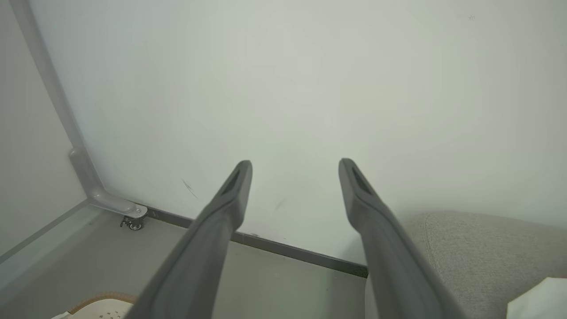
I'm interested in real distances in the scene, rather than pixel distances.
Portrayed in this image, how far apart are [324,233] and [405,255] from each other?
519mm

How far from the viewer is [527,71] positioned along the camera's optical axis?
0.275 metres

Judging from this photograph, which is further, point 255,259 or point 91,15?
point 255,259

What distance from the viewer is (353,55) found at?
0.331 metres

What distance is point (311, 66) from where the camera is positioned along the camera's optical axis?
14.05 inches

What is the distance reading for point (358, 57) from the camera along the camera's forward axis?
33.1 cm

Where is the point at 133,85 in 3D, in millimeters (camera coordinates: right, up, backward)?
(-334, 162, -479)

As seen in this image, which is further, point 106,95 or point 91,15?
point 106,95

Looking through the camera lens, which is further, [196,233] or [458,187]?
[458,187]

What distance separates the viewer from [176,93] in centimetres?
45.9

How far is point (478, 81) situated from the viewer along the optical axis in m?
0.299

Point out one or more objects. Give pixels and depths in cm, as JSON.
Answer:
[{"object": "basket", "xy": [95, 308], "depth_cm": 37.4}]

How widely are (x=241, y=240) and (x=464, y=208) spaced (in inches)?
21.65

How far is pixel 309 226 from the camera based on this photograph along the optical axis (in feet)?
1.803

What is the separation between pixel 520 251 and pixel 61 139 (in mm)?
963

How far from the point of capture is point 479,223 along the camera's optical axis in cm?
31.2

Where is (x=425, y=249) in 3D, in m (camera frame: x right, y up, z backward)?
(0.197, -0.127, -0.299)

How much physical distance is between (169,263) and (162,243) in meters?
0.707
